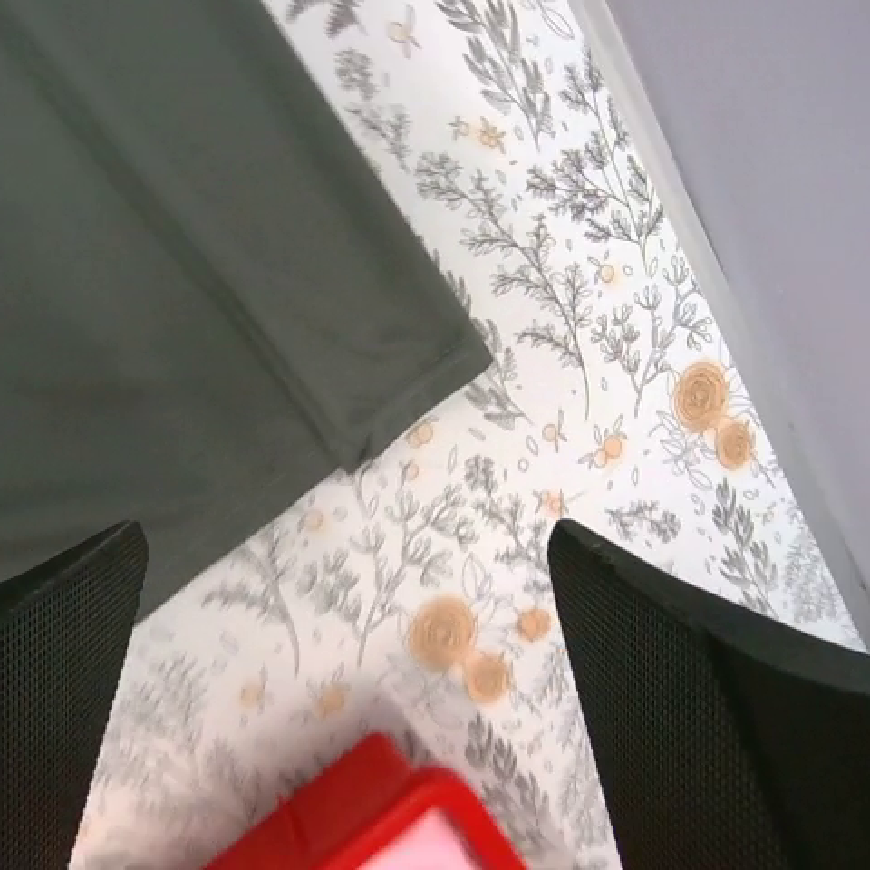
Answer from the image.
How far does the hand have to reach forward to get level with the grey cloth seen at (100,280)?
about 160 millimetres
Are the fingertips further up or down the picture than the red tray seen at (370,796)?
up
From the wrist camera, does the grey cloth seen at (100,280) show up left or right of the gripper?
left
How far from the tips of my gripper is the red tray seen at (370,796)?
about 221 millimetres
